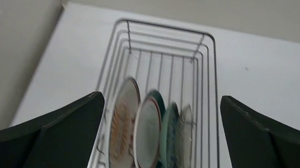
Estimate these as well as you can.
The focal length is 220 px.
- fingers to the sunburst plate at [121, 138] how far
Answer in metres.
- 0.249 metres
